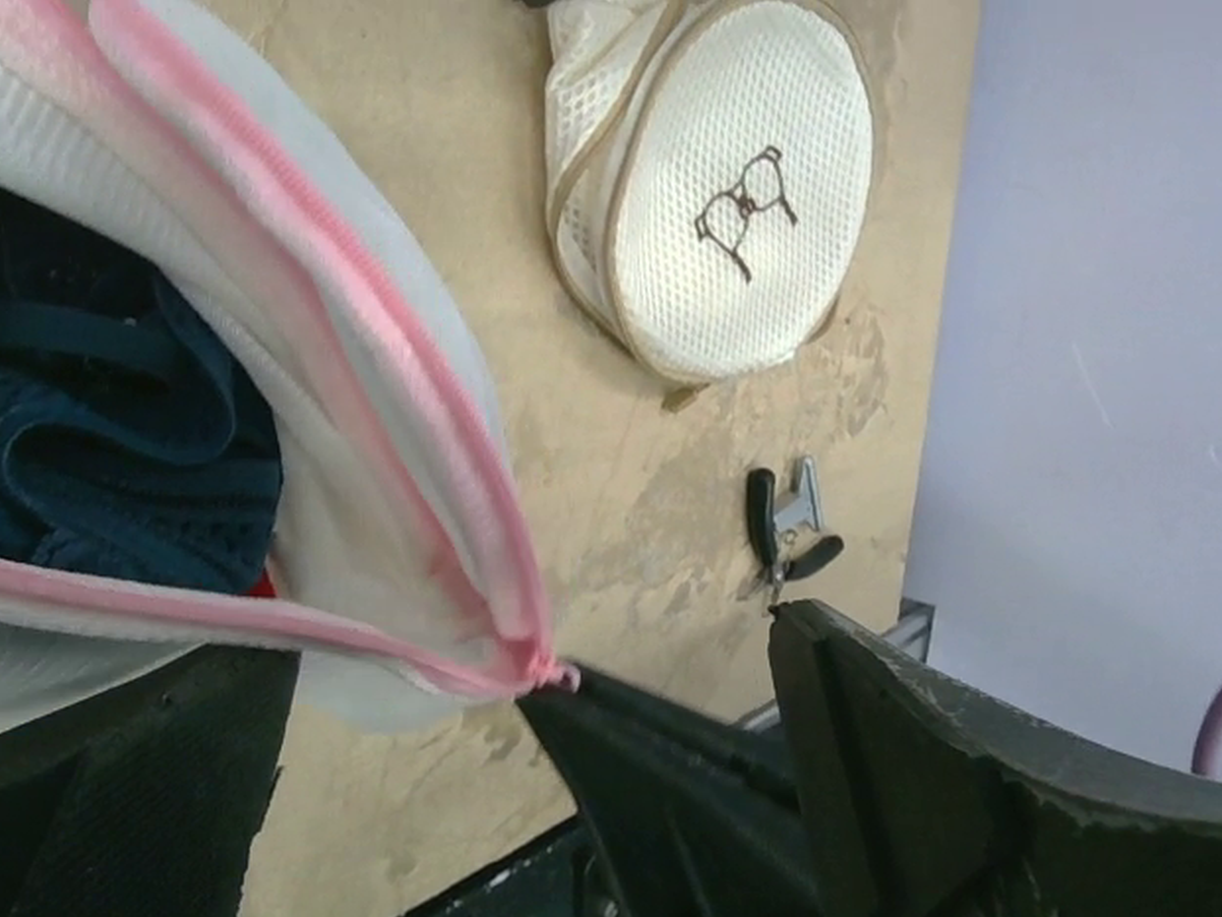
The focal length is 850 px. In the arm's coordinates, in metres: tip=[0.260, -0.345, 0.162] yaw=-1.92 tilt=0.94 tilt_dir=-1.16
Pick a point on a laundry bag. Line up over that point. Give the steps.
Laundry bag: at (705, 89)
Going straight down, the gripper lands at: (486, 592)
Gap right in the image ≈ 0.187 m
Gap up in the image ≈ 0.128 m
Image right, in the arm's axes = (cos(yaw), sin(yaw)) = (cos(-1.92), sin(-1.92)) = (-0.342, -0.940)
Image up, in the arm's axes = (-sin(yaw), cos(yaw)) = (0.940, -0.342)
Move = gap right * image right + gap up * image up = 0.187 * (-0.342, -0.940) + 0.128 * (0.940, -0.342) = (0.056, -0.220) m
Goal = tip + move = (0.260, -0.345) + (0.056, -0.220) = (0.316, -0.565) m
Length of the move = sqrt(0.056^2 + (-0.220)^2) = 0.227 m
Lined up to begin with (within 0.02 m)? 0.227 >= 0.02, so no
